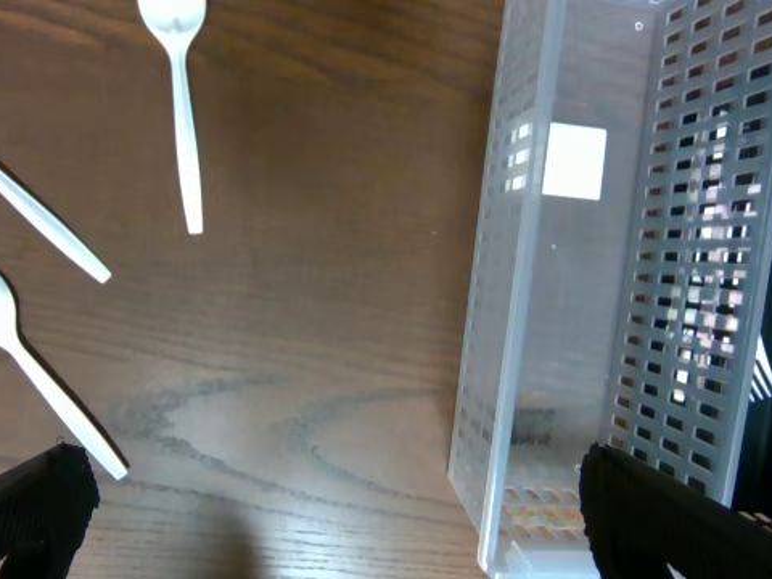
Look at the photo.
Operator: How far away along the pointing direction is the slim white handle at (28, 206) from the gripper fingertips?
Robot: 0.216 m
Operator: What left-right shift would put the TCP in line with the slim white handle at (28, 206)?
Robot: 0.173 m to the left
